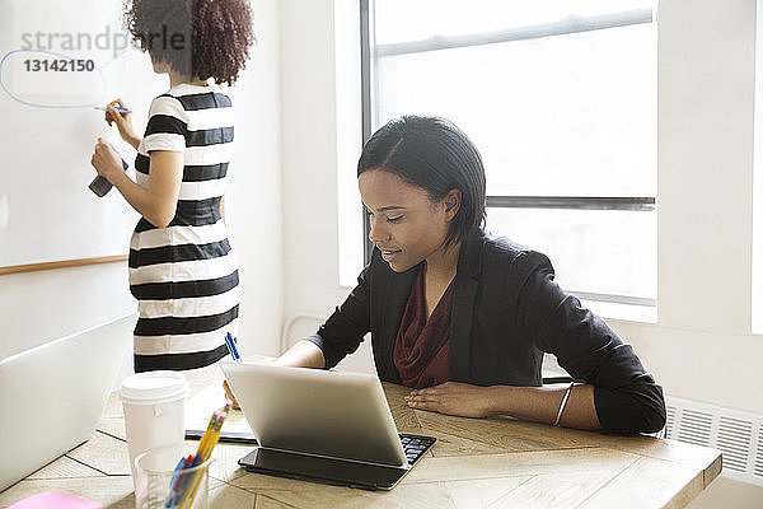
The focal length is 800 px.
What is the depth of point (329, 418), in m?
1.138
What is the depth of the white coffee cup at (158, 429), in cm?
101.2
